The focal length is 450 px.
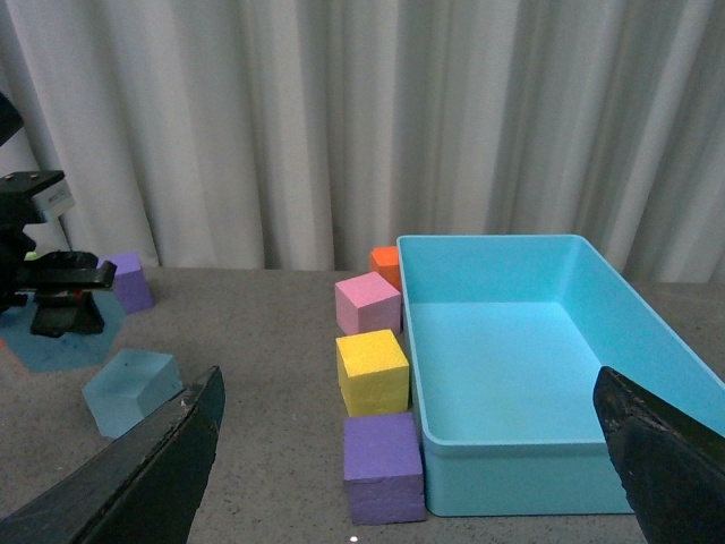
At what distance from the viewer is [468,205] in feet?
2.215

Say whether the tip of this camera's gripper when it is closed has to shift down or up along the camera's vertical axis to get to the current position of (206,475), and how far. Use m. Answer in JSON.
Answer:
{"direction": "down", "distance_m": 0.018}

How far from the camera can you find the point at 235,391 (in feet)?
1.587

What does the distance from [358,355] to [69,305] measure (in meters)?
0.243

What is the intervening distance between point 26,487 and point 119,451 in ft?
1.424

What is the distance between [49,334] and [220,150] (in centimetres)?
37.4

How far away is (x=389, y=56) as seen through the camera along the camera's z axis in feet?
1.902

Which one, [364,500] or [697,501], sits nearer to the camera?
[697,501]

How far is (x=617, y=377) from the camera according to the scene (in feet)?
0.304

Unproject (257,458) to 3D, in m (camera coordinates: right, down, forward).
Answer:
(-0.097, 0.166, 0.412)

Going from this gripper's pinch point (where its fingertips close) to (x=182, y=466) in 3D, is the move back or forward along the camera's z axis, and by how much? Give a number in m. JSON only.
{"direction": "back", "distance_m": 0.020}

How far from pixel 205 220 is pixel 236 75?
0.209m

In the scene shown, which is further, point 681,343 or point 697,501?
point 681,343

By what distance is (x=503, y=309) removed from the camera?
0.612 meters

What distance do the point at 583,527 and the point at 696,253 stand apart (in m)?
0.507

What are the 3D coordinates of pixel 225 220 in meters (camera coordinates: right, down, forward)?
(-0.205, -0.085, 0.672)

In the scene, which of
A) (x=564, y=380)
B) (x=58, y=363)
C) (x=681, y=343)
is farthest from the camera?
(x=564, y=380)

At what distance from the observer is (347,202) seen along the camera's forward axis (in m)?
0.710

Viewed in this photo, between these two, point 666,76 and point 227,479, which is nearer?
point 227,479

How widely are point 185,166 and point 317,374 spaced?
0.355 metres

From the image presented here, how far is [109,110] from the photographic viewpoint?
596 millimetres

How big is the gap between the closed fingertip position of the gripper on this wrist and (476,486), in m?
0.280

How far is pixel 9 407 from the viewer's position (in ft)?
1.531

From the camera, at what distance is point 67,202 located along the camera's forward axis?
31.0 cm

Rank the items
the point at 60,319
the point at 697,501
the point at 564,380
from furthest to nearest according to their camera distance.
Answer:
1. the point at 564,380
2. the point at 60,319
3. the point at 697,501

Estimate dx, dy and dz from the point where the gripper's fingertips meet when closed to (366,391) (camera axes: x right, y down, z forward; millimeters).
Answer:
(-5, 86, 329)

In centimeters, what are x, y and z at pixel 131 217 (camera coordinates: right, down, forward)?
(-34.8, -9.1, 67.6)
